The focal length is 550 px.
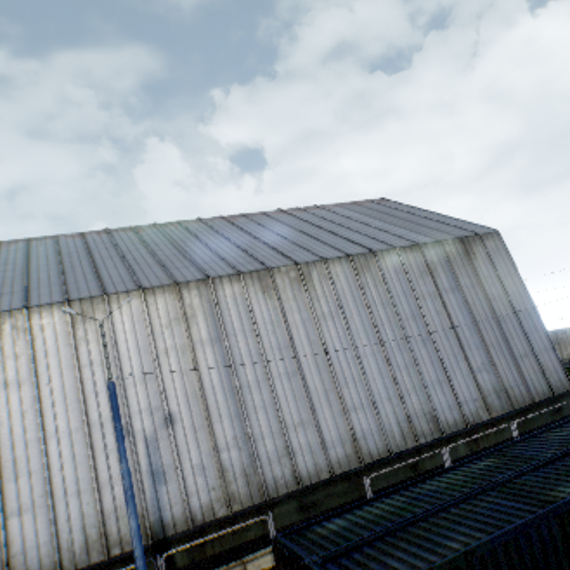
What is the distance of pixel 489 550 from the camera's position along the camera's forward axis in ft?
35.0

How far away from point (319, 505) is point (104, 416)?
359 inches

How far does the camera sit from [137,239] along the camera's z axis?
32.9 meters

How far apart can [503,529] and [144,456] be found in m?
14.6

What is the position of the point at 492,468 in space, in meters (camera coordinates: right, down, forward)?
(5.91, 5.16, 15.44)

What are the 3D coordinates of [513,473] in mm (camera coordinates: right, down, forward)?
(6004, 4908, 14228)

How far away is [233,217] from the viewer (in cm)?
3799

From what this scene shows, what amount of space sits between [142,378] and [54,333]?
3.81 metres

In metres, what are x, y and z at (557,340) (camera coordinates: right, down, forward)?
(25.71, 5.23, 50.13)

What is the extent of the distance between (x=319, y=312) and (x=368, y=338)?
2.65 meters

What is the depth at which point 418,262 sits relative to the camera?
29.1 m

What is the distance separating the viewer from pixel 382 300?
1083 inches

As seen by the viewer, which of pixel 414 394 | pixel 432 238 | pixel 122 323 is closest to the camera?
pixel 122 323

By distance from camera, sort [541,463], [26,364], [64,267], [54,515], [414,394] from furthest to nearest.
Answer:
[64,267] > [414,394] > [26,364] > [54,515] > [541,463]

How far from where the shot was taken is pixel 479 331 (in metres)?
28.3

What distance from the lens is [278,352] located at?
24988mm

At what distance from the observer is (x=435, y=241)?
30.0 metres

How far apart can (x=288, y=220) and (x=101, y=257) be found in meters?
12.0

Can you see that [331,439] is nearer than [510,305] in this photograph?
Yes

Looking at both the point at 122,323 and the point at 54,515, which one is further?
the point at 122,323

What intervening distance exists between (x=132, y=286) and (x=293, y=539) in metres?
14.1

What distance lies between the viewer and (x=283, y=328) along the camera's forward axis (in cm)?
2552

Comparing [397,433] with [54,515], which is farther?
[397,433]
